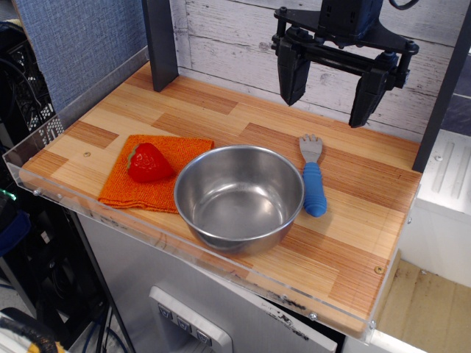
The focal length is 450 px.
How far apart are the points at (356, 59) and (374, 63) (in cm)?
1.3
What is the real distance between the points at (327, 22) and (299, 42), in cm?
3.4
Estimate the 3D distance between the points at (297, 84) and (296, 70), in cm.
1.5
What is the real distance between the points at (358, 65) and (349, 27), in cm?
2.9
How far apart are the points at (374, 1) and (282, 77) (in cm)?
8.2
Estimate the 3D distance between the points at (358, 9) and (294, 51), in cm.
5.4
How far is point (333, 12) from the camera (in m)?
0.288
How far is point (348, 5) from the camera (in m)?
0.281
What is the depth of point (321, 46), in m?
0.322
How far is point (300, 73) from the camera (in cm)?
34.3
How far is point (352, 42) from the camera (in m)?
0.293
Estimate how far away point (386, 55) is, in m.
0.300
